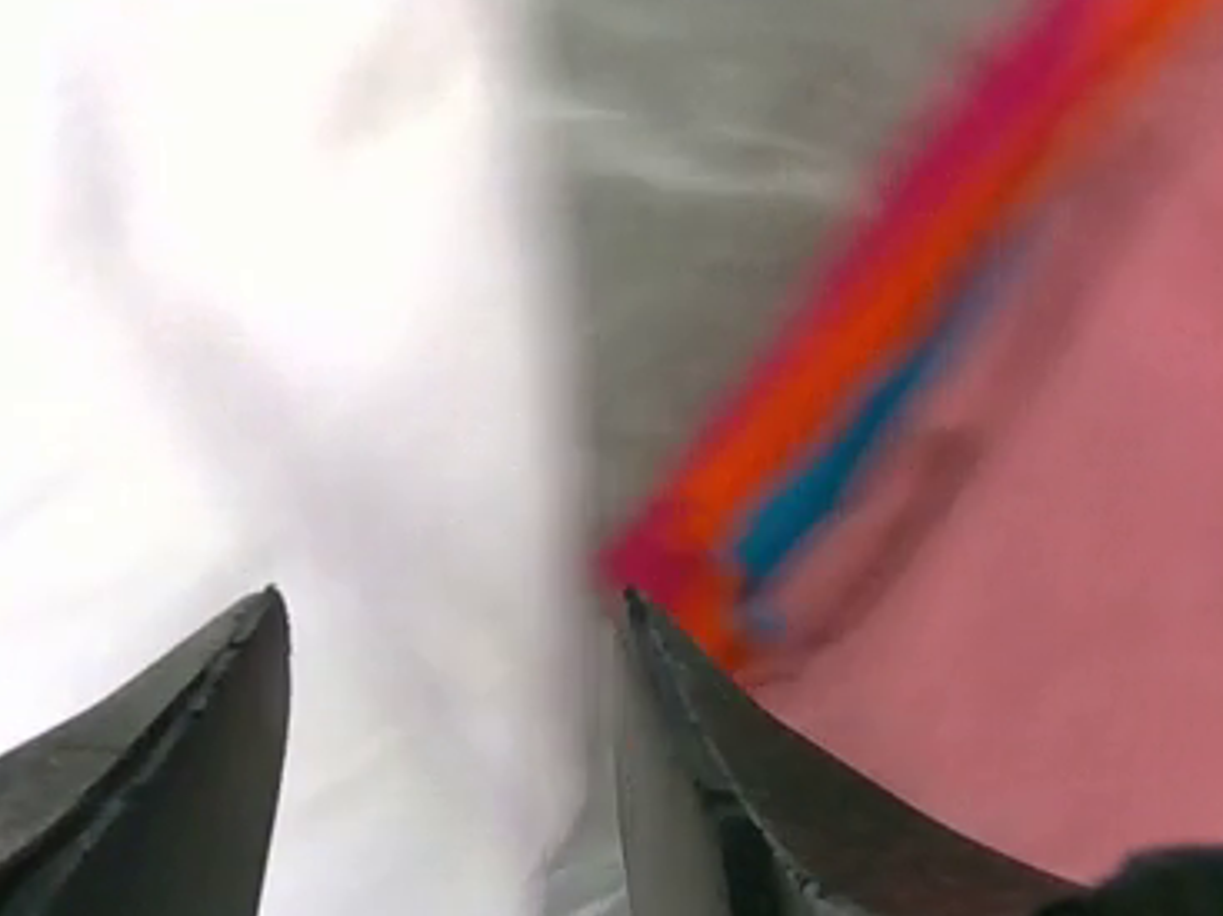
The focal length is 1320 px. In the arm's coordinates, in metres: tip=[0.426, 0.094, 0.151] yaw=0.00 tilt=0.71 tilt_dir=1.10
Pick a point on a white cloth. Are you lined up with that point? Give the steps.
White cloth: pixel (91, 11)
Spot straight below the gripper: (230, 395)
Error right in the picture ≈ -0.023 m
Error up in the picture ≈ 0.075 m
Picture right, in the arm's axes = (cos(yaw), sin(yaw)) = (cos(0.00), sin(0.00)) = (1.000, 0.000)
Picture up, in the arm's axes = (-sin(yaw), cos(yaw)) = (0.000, 1.000)
Move = error right × picture right + error up × picture up = -0.023 × (1.000, 0.000) + 0.075 × (0.000, 1.000) = (-0.023, 0.075) m
Goal = tip + move = (0.426, 0.094) + (-0.023, 0.075) = (0.403, 0.169) m
Length of the move = √((-0.023)² + 0.075²) = 0.078 m
Lined up (within 0.02 m)? 0.078 ≥ 0.02, so no
